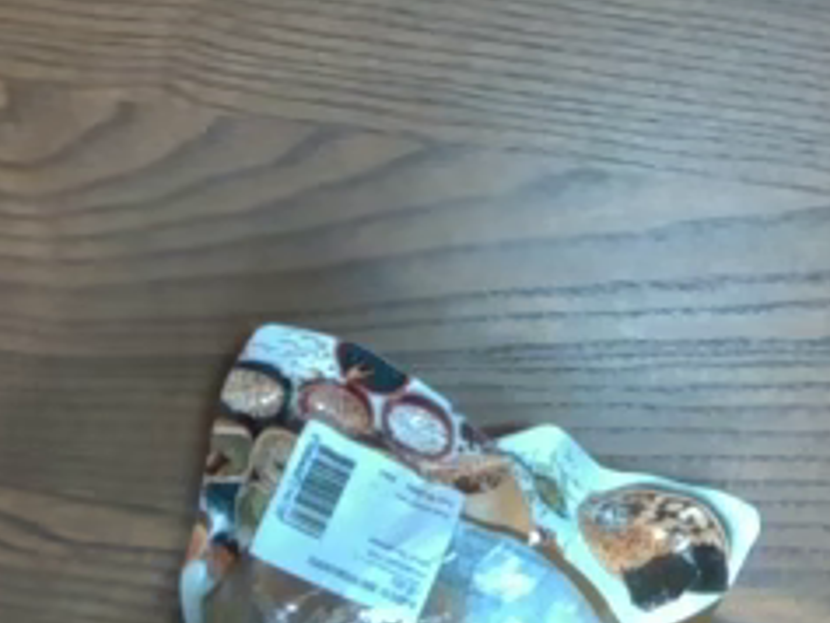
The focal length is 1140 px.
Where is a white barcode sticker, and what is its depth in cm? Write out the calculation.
Pixel: (355, 530)
Edges: (280, 487), (439, 559)
Size in the image = √((439 - 280)² + (559 - 487)²) = 175 px
Physical size ≈ 4.7 cm
Distance = focal length · physical size / size in the image = 1140 · 4.7 / 175 = 30.6 cm
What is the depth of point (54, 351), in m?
0.344
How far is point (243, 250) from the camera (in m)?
0.347
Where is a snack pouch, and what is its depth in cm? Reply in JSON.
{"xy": [457, 586], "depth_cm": 30.3}
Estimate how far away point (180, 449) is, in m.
0.342
